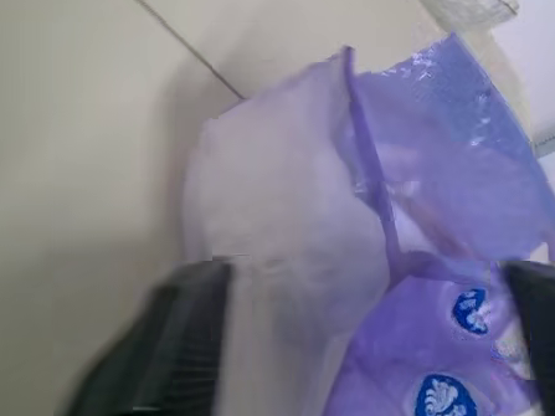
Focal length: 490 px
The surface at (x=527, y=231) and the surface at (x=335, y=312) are 5.3 cm apart.
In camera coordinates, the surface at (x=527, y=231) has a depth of 11.5 cm.
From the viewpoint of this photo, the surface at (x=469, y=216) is 11.1 cm away.
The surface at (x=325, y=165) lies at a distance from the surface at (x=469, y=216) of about 3.5 cm.
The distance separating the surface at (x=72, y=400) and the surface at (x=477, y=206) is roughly 9.3 cm.
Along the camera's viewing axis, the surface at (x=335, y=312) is 9.7 cm out.
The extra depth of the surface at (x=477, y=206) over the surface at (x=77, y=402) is 5.4 cm.
